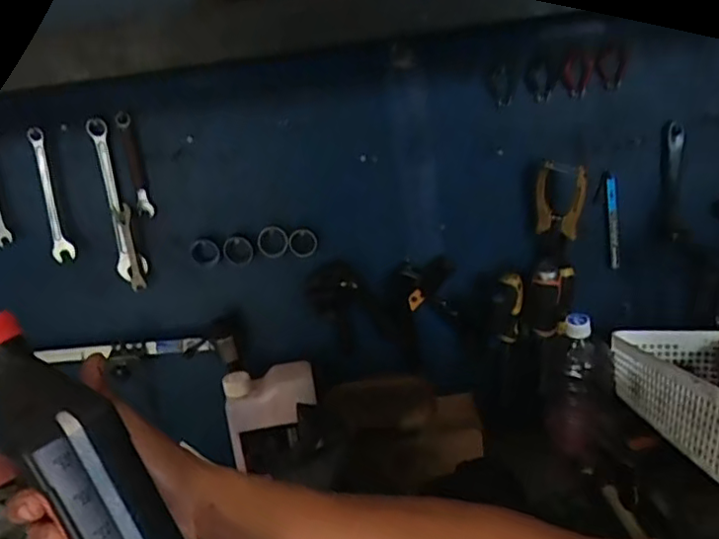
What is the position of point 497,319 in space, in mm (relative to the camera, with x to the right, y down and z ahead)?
(188, 68, 823)

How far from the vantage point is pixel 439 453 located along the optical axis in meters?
0.817

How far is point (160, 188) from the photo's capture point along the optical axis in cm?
82.1

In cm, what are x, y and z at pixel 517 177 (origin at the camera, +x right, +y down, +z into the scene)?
(20.3, -11.9, 77.9)

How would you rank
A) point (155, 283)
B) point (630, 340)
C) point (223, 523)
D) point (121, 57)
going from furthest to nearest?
1. point (155, 283)
2. point (630, 340)
3. point (121, 57)
4. point (223, 523)

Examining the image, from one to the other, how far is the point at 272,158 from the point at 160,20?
0.982ft

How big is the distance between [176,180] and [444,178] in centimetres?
35.9

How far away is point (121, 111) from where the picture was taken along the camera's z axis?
0.789 m

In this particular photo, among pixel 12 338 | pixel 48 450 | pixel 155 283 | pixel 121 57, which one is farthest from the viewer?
pixel 155 283

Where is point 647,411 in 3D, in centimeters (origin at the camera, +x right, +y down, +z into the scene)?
(33.2, 16.4, 69.7)

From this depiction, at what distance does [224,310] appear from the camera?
869 millimetres

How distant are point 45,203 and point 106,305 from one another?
16.0cm

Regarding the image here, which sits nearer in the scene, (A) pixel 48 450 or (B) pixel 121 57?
(A) pixel 48 450

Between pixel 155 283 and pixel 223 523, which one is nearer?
pixel 223 523

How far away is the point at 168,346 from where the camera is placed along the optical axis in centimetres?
85.2

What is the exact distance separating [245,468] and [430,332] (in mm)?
317

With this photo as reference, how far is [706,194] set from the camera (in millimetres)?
938

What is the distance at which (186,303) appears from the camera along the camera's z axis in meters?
0.867

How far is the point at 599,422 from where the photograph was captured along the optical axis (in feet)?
2.619

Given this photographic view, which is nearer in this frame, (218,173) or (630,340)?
(630,340)

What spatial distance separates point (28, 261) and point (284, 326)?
14.34 inches

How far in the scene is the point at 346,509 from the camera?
402 mm

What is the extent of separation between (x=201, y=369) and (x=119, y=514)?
546 millimetres
